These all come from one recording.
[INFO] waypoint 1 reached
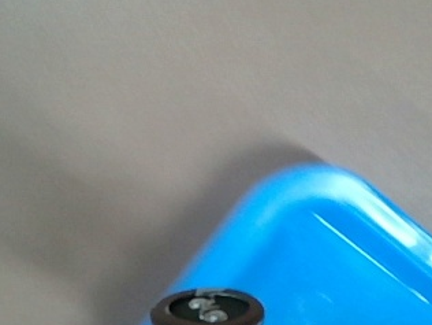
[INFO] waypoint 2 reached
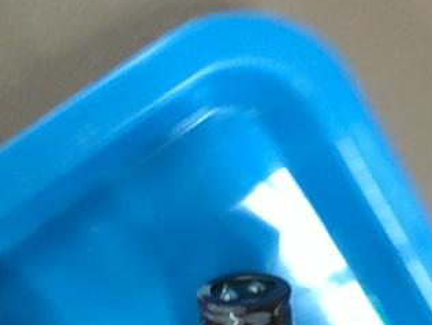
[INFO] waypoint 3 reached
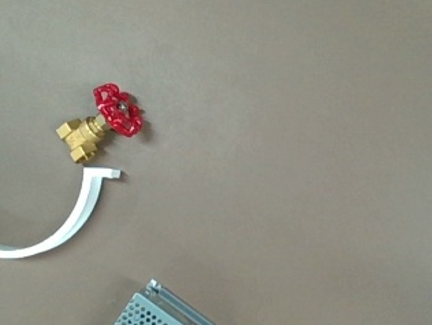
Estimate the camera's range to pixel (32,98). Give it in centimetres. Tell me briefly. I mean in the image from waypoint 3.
Close to 51.7 cm.
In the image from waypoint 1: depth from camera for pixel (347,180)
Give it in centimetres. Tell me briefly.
Roughly 20.7 cm from the viewpoint.
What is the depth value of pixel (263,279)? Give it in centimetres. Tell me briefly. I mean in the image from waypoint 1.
I'd estimate 24.0 cm.
